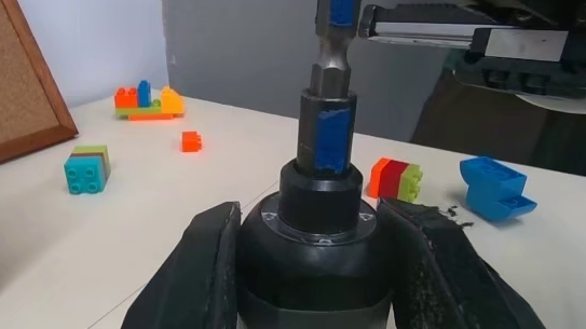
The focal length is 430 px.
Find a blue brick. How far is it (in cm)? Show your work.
Position in the image: (85, 176)
Endpoints: (84, 157), (86, 192)
Apparent size = √((86 − 84)² + (192 − 157)²) = 35 px
Physical size ≈ 3.5 cm
Depth = focal length × physical size ÷ apparent size = 430 × 3.5 ÷ 35 = 43.0 cm
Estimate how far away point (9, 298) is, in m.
0.279
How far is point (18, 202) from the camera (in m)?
0.394
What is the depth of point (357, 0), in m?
0.077
